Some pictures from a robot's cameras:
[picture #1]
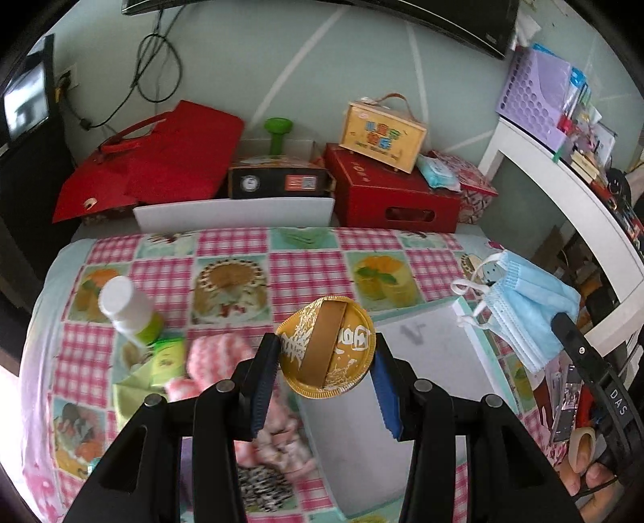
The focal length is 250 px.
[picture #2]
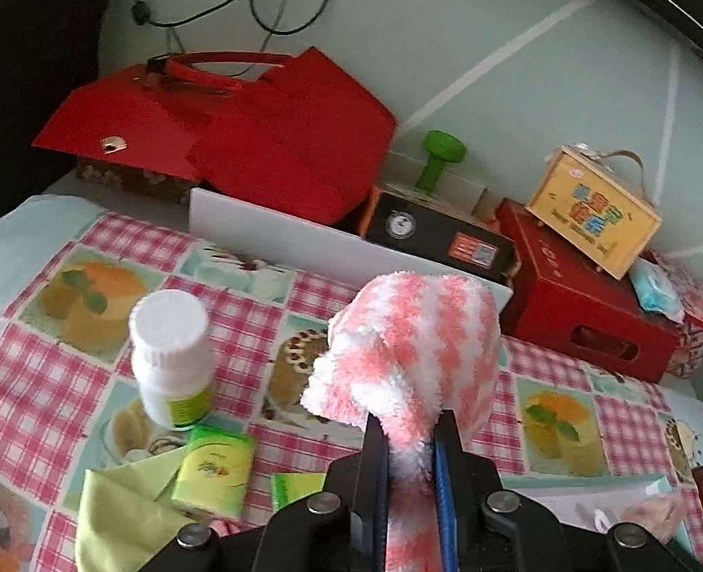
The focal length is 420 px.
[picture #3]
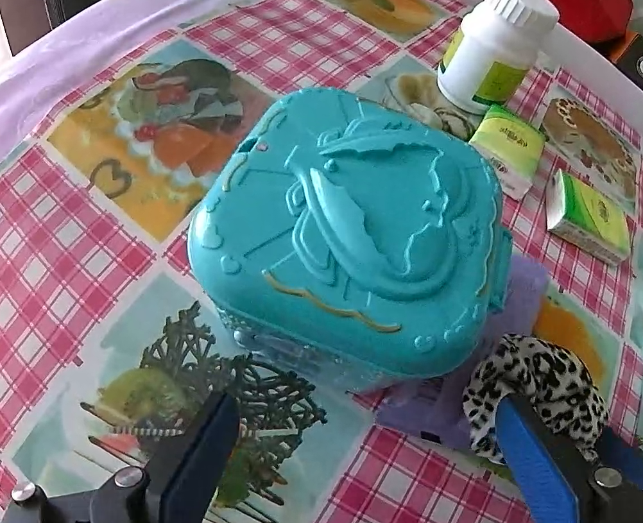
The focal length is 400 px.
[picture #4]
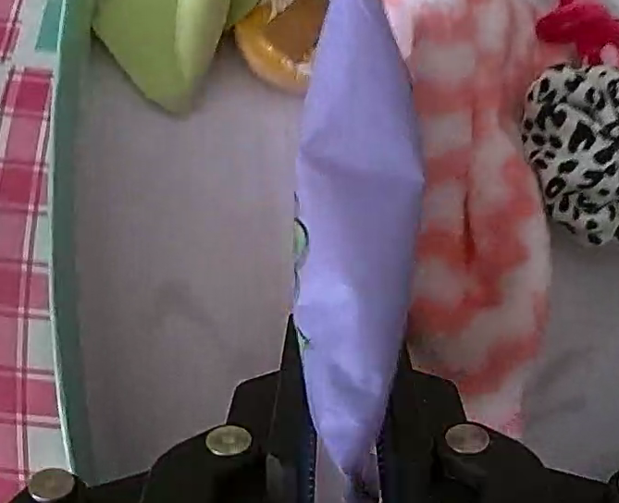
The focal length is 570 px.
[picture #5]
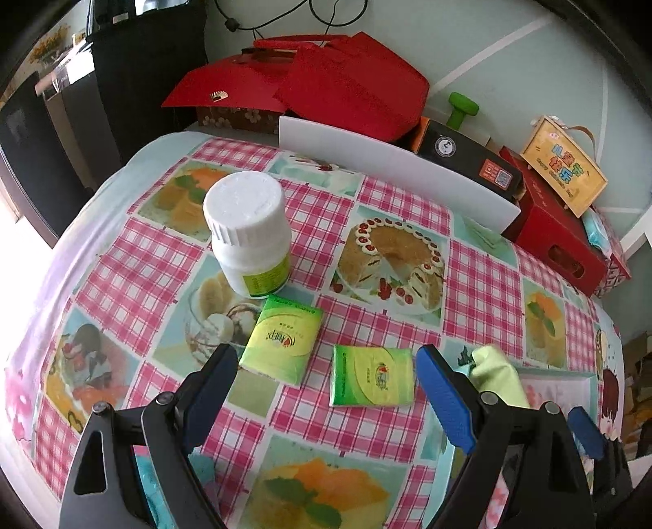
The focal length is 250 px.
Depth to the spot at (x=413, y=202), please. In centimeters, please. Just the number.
29.4
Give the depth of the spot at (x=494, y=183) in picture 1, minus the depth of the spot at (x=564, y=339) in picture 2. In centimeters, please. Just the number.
24.6
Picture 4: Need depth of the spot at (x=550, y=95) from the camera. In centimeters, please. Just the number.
14.5
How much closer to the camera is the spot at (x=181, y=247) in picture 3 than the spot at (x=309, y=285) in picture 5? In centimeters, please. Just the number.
5.0
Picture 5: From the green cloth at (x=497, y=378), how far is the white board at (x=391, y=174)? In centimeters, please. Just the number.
30.1
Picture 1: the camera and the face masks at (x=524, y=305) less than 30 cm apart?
Yes.
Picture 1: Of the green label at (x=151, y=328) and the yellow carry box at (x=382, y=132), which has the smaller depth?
green label
